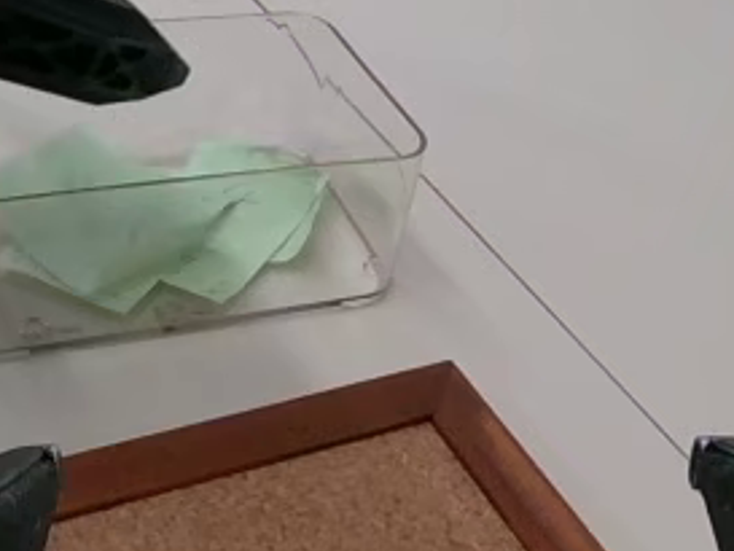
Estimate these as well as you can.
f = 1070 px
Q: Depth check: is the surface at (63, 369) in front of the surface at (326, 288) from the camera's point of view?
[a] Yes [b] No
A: a
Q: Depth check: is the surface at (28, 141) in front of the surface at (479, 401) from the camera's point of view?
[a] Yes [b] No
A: b
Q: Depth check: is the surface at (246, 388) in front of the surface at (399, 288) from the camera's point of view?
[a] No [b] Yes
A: b
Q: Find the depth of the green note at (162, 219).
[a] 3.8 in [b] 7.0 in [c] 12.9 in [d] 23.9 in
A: c
